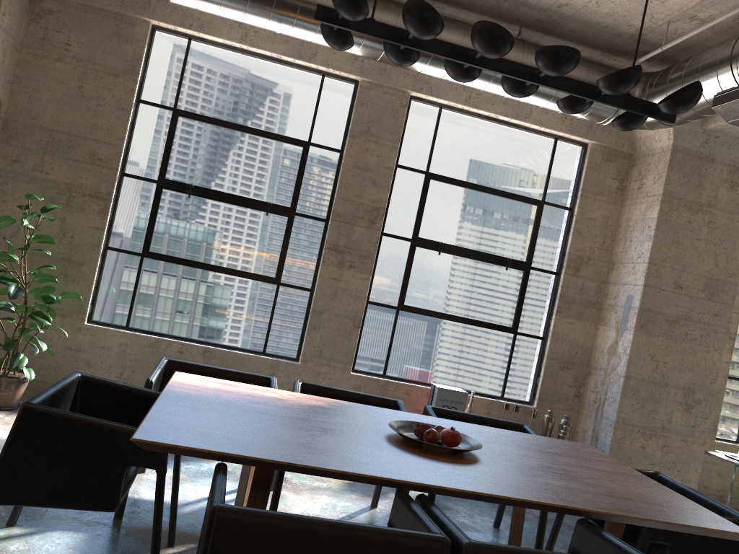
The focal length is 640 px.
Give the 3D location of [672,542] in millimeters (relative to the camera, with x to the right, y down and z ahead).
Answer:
(1320, 1159, 2790)

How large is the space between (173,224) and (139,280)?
543 millimetres

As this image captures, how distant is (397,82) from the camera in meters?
5.58

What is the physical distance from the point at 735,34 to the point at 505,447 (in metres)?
3.68

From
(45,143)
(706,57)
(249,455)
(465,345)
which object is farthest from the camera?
(465,345)

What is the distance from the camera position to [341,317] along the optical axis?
18.4 ft

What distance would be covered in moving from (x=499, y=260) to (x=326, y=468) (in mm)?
4041

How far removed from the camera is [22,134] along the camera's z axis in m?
5.09

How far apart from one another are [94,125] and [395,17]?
8.38 ft

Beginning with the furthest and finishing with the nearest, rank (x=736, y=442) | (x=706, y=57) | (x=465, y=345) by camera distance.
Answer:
(x=736, y=442), (x=465, y=345), (x=706, y=57)

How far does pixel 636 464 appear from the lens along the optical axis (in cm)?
553

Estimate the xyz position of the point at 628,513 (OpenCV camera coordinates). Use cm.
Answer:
(99, 91, 245)

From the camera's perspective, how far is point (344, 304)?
18.4 feet

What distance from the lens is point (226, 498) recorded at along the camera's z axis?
378 cm

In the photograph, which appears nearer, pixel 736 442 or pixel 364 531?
pixel 364 531

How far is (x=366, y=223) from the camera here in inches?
221

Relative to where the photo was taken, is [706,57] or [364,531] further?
[706,57]

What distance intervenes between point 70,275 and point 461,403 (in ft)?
11.0

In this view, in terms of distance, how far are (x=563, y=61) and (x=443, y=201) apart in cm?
309

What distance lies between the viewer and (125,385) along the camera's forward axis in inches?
117

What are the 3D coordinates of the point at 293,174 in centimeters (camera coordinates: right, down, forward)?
(-66, -89, 557)

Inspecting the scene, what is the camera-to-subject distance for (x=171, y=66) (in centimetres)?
536

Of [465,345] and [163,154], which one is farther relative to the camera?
[465,345]
